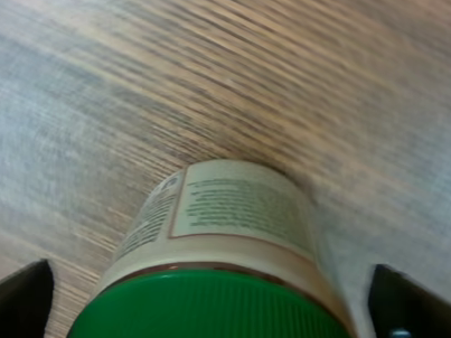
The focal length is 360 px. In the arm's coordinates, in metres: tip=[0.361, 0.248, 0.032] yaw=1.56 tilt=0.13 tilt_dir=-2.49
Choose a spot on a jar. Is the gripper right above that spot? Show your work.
Jar: pixel (212, 283)
Where the gripper would land: (219, 205)
Error right in the image: about 0.002 m
Error up in the image: about 0.019 m (measured in the arm's xy plane; from this camera angle, the point appears below the landing spot)
Image right, in the arm's axes = (cos(yaw), sin(yaw)) = (cos(1.56), sin(1.56)) = (0.011, 1.000)
Image up, in the arm's axes = (-sin(yaw), cos(yaw)) = (-1.000, 0.011)
Move = error right * image right + error up * image up = 0.002 * (0.011, 1.000) + 0.019 * (-1.000, 0.011) = (-0.019, 0.002) m
New position = tip + move = (0.361, 0.248) + (-0.019, 0.002) = (0.342, 0.250) m
Length of the move = sqrt((-0.019)^2 + 0.002^2) = 0.019 m
Lined up (within 0.02 m)? 0.019 < 0.02, so yes
